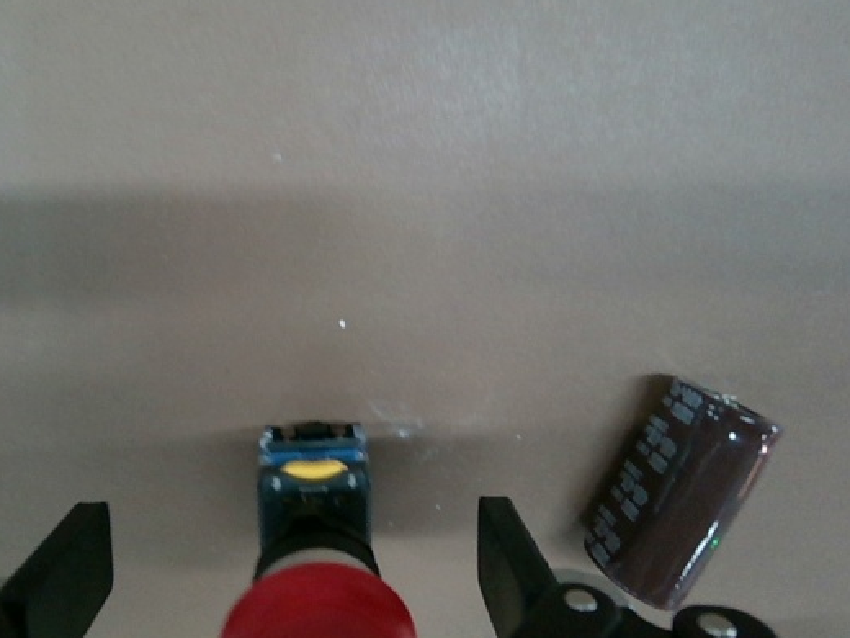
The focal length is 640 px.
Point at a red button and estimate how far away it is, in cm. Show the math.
Pixel: (317, 622)
Edge pixels: (232, 609), (407, 609)
Apparent span = 407 - 232 = 175 px
True span ~ 3.5 cm
Depth = focal length * true span / apparent span = 640 * 3.5 / 175 = 12.8 cm
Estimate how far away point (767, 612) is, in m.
0.217
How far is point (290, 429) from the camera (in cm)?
19.4
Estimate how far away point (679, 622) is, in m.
0.098
